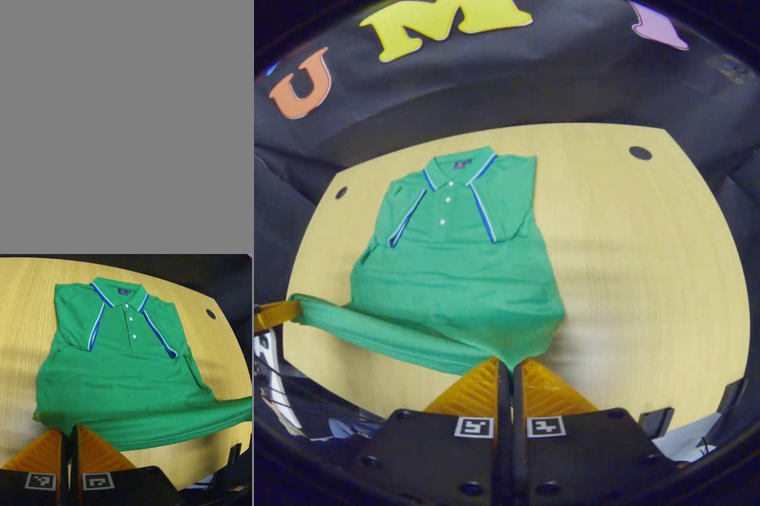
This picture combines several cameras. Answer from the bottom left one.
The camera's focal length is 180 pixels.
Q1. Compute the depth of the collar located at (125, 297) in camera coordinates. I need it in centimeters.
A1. Close to 42.3 centimeters.

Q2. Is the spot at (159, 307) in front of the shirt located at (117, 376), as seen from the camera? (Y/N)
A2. N

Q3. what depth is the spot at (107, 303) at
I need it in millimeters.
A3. That's 389 millimeters.

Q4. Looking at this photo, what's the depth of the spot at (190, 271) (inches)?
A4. I'd say 20.2 inches.

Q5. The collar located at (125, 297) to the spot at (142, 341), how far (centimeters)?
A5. About 16.1 centimeters apart.

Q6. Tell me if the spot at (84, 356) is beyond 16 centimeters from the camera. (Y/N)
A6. Y

